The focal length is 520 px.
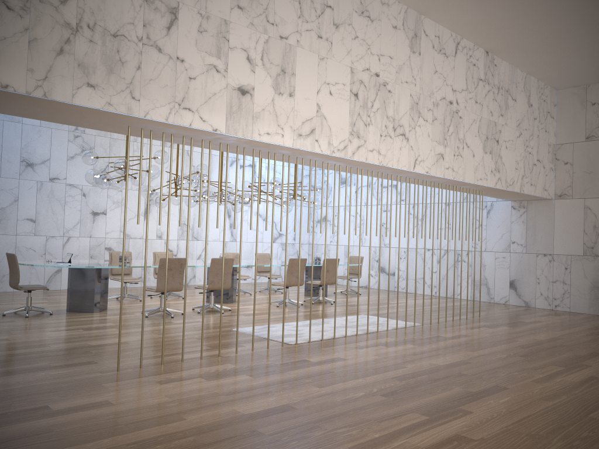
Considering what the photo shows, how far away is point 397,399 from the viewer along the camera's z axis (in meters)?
4.56

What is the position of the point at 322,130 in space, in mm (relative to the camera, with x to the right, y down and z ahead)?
(291, -1212, 6694)

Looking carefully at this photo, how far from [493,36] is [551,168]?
13.4 feet

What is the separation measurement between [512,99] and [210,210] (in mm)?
8488

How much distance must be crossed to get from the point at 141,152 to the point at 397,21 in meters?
4.58

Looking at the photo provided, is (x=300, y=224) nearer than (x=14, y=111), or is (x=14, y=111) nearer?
(x=14, y=111)

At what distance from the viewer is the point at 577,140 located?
37.7 feet

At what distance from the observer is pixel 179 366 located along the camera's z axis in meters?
5.41

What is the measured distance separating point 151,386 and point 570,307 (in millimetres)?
9950

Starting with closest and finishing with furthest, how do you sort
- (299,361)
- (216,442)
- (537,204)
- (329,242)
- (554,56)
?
(216,442), (299,361), (554,56), (537,204), (329,242)

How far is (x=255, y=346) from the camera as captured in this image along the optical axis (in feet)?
21.6

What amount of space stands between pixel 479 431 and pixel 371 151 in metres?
4.38

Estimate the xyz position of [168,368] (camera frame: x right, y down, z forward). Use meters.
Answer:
(-1.35, 1.48, 5.34)

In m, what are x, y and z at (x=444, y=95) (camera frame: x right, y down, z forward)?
(2.43, -2.15, 8.66)

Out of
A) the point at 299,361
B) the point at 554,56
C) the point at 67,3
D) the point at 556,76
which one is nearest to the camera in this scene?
the point at 67,3

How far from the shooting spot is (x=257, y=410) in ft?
13.6

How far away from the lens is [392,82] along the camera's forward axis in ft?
25.3

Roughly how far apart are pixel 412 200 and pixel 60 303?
9.32 meters

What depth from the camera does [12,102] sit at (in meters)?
4.63

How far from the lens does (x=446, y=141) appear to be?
8.71m

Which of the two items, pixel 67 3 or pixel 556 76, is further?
pixel 556 76

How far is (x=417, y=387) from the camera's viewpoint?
4936 millimetres
